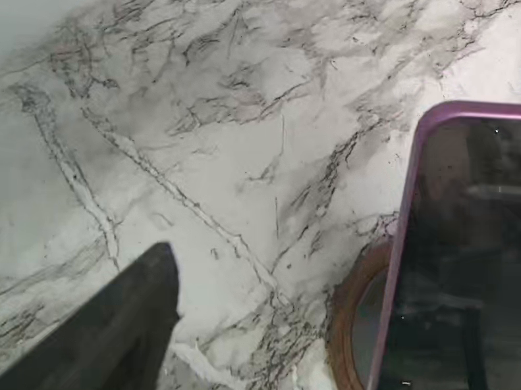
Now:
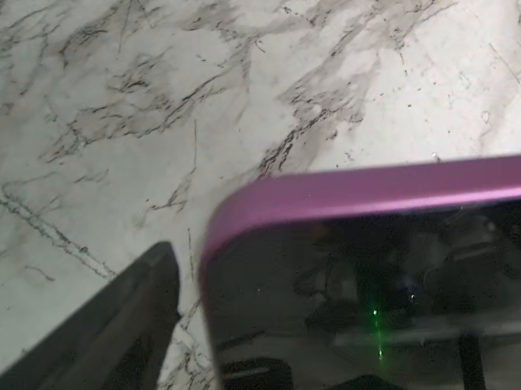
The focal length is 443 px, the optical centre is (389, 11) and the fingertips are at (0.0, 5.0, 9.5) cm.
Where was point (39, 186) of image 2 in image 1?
[164, 153]
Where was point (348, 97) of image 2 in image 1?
[399, 111]
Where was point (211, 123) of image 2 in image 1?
[295, 119]
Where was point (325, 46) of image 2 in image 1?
[383, 70]
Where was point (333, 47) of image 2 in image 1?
[389, 72]
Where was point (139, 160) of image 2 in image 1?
[240, 141]
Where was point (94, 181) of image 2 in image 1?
[206, 153]
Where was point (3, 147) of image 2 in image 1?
[139, 120]
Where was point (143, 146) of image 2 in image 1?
[243, 131]
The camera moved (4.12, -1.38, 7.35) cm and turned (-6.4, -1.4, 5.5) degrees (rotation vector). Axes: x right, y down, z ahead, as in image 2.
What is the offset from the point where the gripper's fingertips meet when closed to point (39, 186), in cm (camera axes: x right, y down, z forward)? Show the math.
Match in image 1: (164, 153)
Lens distortion: small
Corrected for the turn = (164, 153) rotated by (6.4, 1.4, -5.5) degrees = (196, 118)
Parallax in x = 196 - 39 = 157 px
Pixels from centre = 196 - 389 = -193 px
Depth = (focal length * move right - pixels from centre * move ahead) / parallax = (443 * 4.12 - (-193) * 7.35) / 157 = (1825.16 - (-1418.55)) / 157 = 3243.71 / 157 = 20.7 cm
Right of the camera: about -16.5 cm
Down from the camera: about 7.7 cm
Offset = (right, down, depth) - fingertips = (-16.5, 7.7, 20.7) - (0.0, 5.0, 9.5) = (-16.5, 2.7, 11.2) cm
Between the fingers? no
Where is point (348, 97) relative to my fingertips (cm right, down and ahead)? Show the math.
Match in image 1: (399, 111)
Lens distortion: small
Corrected for the turn = (399, 111) rotated by (6.4, 1.4, -5.5) degrees = (417, 58)
Parallax in x = 417 - 348 = 69 px
Pixels from centre = 417 - 389 = 28 px
Depth = (focal length * move right - pixels from centre * move ahead) / parallax = (443 * 4.12 - 28 * 7.35) / 69 = (1825.16 - 205.8) / 69 = 1619.36 / 69 = 23.5 cm
Right of the camera: about -2.2 cm
Down from the camera: about 4.3 cm
Offset = (right, down, depth) - fingertips = (-2.2, 4.3, 23.5) - (0.0, 5.0, 9.5) = (-2.2, -0.7, 14.0) cm
Between the fingers? no
